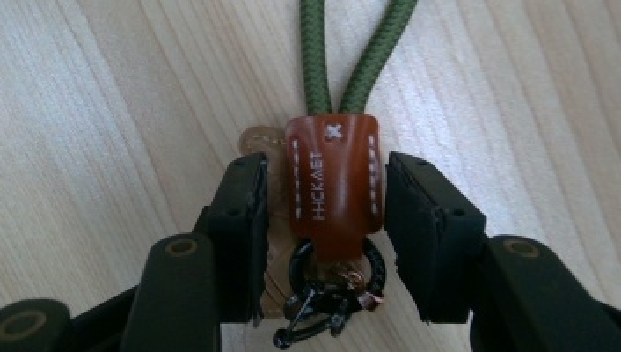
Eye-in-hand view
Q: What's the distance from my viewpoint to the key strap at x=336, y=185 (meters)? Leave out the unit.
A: 0.085
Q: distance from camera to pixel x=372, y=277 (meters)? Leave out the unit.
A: 0.092
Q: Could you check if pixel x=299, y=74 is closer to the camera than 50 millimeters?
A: No.
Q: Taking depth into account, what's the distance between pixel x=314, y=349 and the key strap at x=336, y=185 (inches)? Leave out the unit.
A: 2.7
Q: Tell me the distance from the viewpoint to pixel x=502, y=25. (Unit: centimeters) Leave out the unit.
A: 11.3
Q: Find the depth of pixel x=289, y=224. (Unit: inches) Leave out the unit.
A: 3.8
